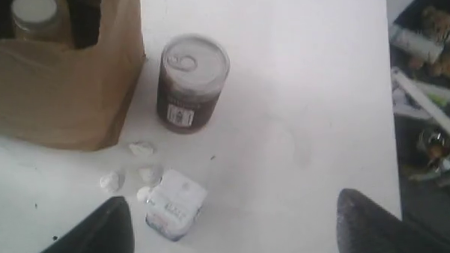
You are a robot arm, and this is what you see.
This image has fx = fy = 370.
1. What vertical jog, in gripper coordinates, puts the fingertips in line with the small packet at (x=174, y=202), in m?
down 0.112 m
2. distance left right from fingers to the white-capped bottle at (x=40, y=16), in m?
left 0.162 m
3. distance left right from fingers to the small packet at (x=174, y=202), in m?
left 0.047 m
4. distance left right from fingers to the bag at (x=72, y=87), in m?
left 0.114 m
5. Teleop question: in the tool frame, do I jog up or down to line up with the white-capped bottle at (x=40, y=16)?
up
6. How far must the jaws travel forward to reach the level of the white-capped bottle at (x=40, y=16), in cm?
23.8 cm
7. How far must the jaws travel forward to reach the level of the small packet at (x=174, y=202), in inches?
7.5 in
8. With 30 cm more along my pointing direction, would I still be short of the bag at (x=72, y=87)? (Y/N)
N
